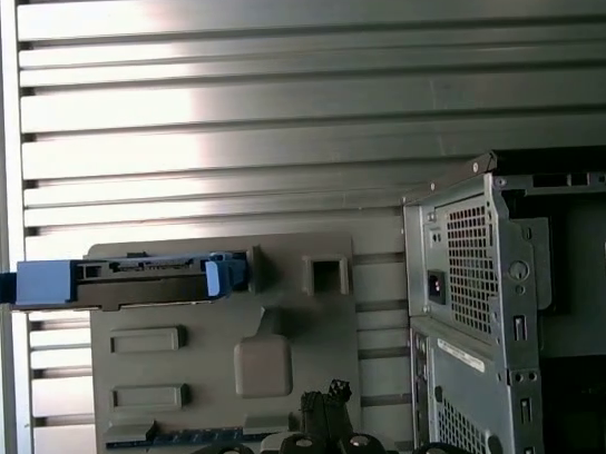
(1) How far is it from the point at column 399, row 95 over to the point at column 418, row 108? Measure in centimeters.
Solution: 2.0
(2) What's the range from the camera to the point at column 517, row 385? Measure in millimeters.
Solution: 199
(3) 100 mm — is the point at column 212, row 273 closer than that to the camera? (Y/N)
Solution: N
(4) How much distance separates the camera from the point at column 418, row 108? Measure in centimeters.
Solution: 37.9
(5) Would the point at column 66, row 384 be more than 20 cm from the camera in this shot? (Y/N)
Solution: Y
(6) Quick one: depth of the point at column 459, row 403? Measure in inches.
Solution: 10.1
